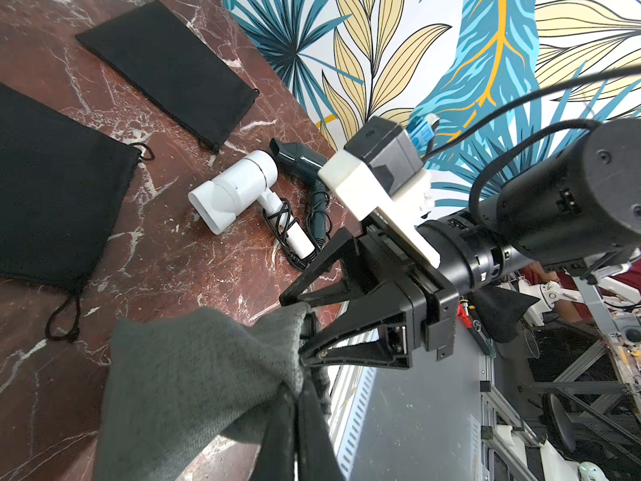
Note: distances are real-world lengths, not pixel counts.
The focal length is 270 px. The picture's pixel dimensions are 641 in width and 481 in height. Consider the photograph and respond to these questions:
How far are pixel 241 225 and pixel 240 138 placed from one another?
0.610 feet

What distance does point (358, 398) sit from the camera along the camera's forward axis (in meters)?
0.500

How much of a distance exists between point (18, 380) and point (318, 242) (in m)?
0.432

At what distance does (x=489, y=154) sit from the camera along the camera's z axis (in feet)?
2.258

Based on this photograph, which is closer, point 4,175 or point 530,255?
point 530,255

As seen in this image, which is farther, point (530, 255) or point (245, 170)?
point (245, 170)

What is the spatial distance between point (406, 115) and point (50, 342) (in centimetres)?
77.3

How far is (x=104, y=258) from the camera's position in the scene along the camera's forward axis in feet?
1.006

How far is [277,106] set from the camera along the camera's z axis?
652 millimetres

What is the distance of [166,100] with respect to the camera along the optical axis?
1.420ft

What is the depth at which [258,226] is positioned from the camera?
486mm

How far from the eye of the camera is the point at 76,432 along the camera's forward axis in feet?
0.799

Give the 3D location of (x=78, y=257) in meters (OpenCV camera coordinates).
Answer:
(-0.275, 0.018, 0.279)

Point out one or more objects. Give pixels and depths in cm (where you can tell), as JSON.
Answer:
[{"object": "grey pouch", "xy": [194, 374]}, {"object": "white hair dryer", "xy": [239, 187], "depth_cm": 40.6}]

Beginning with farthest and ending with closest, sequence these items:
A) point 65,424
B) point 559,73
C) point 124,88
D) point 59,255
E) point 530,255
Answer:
point 559,73 > point 124,88 > point 59,255 > point 65,424 > point 530,255

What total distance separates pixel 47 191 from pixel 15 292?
0.359 ft

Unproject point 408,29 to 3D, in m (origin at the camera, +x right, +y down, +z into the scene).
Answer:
(0.186, -0.430, 0.606)

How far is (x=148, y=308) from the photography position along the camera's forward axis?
322 millimetres
